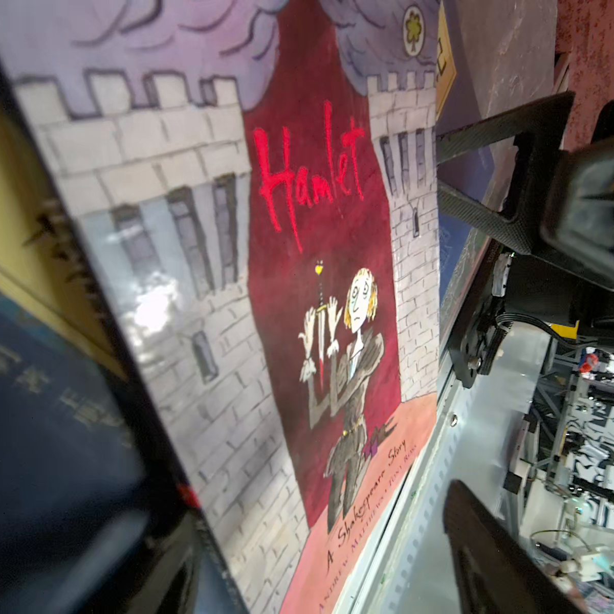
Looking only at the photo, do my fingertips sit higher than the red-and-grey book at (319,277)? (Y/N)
N.

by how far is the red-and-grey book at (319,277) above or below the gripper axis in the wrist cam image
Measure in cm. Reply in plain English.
Just 4.9 cm up.

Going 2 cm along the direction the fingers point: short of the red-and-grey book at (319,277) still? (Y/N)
Y

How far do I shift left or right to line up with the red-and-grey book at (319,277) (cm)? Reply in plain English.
Should be 0.1 cm to the left.

